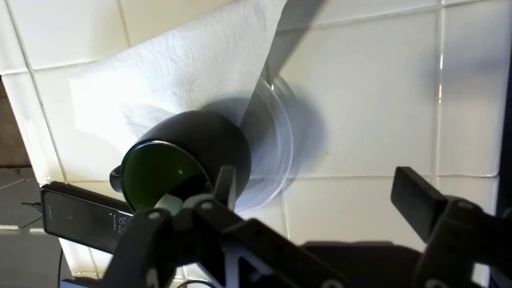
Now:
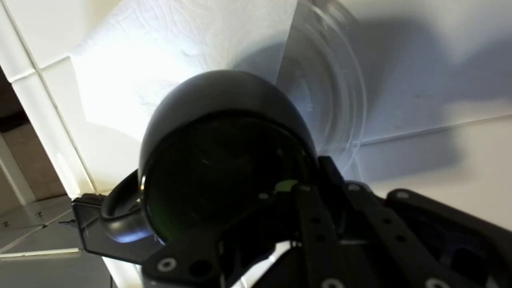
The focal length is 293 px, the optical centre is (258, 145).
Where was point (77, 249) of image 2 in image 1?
[17, 227]
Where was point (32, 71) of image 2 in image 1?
[25, 70]
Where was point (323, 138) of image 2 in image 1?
[262, 170]
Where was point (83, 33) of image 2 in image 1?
[81, 51]
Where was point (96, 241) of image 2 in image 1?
[56, 223]
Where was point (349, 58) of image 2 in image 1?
[287, 119]
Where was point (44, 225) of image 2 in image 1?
out of view
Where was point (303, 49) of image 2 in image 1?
[256, 106]
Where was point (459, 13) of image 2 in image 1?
[357, 107]
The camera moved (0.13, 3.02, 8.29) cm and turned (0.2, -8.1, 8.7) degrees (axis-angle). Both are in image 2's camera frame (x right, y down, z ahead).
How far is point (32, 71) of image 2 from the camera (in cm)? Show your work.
Match in image 1: (25, 70)
Lens distortion: small
With the camera's turn undone = (25, 70) rotated by (-0.2, 8.1, -8.7) degrees = (79, 108)
Shift in x = 79 - 32 = 47 px
Pixels from centre = 79 - 258 = -179 px
Depth = (focal length · move right - pixels from centre · move ahead) / shift = (293 · 0.13 - (-179) · 8.29) / 47 = (38.09 - (-1483.91)) / 47 = 1522 / 47 = 32.4 cm
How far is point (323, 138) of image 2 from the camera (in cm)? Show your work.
Match in image 1: (262, 170)
Lens distortion: small
With the camera's turn undone = (262, 170) rotated by (-0.2, 8.1, -8.7) degrees = (308, 167)
Shift in y = 167 - 138 = 29 px
Pixels from centre = 167 - 145 = 22 px
Depth = (focal length · move down - pixels from centre · move ahead) / shift = (293 · 3.02 - 22 · 8.29) / 29 = (884.86 - 182.38) / 29 = 702.48 / 29 = 24.2 cm
